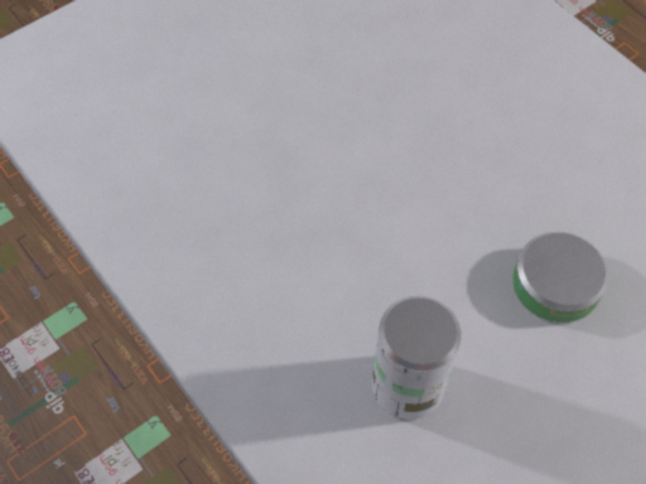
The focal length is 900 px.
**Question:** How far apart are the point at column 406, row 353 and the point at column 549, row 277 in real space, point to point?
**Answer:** around 204 mm

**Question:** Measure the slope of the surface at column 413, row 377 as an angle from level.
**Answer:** around 90°

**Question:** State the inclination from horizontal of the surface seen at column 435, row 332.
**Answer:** around 0°

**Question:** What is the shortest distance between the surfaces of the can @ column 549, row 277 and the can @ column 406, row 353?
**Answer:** around 106 mm

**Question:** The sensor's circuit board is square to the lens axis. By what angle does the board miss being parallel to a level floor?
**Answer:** around 30°

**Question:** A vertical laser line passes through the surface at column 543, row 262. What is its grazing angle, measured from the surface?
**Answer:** around 90°

